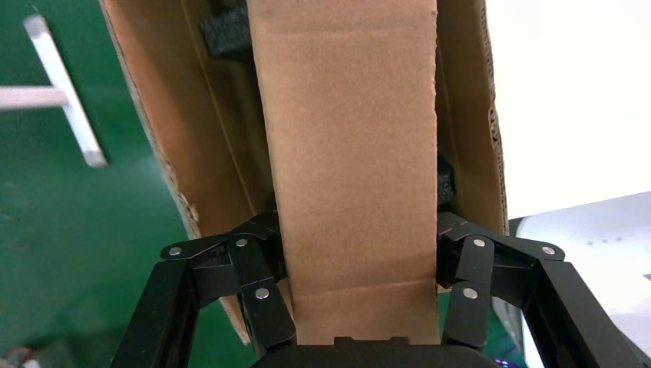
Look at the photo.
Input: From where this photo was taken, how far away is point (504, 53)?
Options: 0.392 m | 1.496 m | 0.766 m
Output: 0.392 m
